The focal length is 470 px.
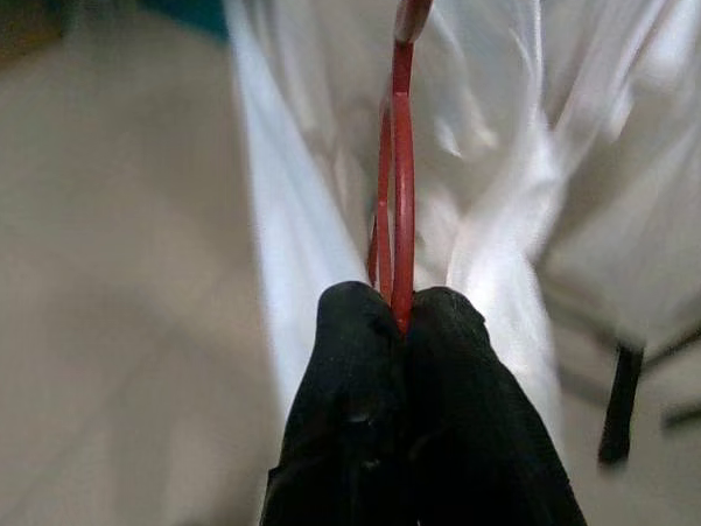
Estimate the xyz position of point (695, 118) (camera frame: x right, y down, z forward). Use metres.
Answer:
(0.373, -0.156, 0.495)

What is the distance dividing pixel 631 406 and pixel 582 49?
798mm

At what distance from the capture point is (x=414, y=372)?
0.227 ft

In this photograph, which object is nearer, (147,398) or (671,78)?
(671,78)

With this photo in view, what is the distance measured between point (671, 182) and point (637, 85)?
0.227 meters

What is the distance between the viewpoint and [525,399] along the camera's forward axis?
6.5 centimetres

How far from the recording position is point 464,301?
8.8 cm

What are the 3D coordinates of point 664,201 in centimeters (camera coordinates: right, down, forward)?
(39.1, -7.7, 57.3)

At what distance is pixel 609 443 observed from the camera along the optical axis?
0.890m

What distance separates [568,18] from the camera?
16.67 inches

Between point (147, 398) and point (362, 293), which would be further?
point (147, 398)

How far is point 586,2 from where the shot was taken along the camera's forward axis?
41.2 centimetres

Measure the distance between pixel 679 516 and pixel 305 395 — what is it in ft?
3.524

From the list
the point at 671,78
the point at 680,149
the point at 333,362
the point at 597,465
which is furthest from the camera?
the point at 597,465

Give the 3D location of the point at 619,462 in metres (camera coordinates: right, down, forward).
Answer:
(0.507, 0.375, 0.872)

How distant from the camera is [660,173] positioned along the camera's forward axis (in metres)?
0.561

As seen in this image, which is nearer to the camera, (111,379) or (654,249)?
(654,249)

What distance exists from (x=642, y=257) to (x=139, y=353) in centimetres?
87.7

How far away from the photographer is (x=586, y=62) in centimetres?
41.7

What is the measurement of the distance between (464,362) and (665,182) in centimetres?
62.7

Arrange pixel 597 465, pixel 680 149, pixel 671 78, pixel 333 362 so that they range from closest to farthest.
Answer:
pixel 333 362, pixel 671 78, pixel 680 149, pixel 597 465

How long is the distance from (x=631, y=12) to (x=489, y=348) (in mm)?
433

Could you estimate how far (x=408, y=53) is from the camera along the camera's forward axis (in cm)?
11.2
